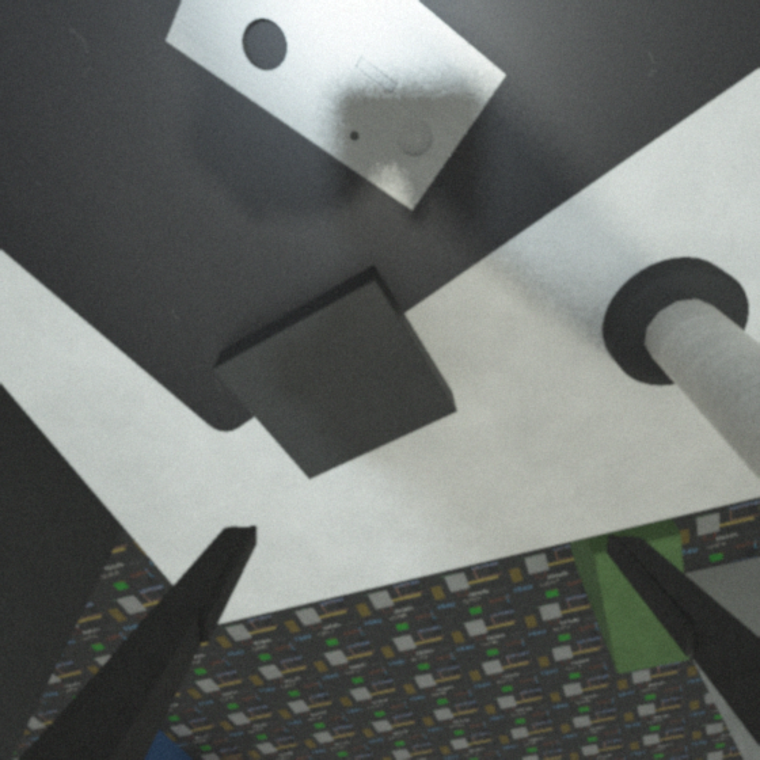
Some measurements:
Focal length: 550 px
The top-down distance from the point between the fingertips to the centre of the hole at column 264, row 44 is 11 cm.
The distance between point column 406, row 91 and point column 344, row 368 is 17 cm.
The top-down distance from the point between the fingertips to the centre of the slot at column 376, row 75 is 7 cm.
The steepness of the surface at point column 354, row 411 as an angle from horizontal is 0°.
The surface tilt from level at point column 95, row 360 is 0°.
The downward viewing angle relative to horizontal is 57°.
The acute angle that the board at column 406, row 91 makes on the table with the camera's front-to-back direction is 55°.
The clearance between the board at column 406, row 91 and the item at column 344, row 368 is 4 cm.
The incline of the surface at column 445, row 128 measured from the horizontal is 0°.
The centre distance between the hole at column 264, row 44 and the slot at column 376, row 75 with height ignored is 6 cm.
